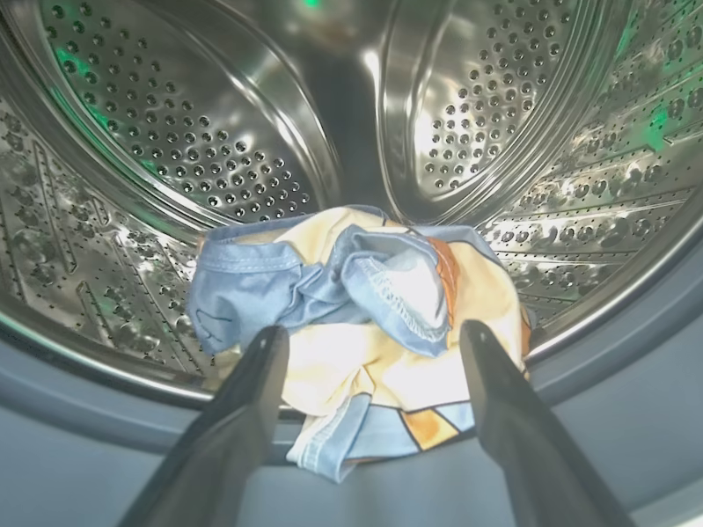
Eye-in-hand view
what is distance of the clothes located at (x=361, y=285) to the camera 0.163 metres
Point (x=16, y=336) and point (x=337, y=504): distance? 0.131 metres
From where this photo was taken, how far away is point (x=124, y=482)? 0.151 metres
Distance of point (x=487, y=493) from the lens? 0.156 metres
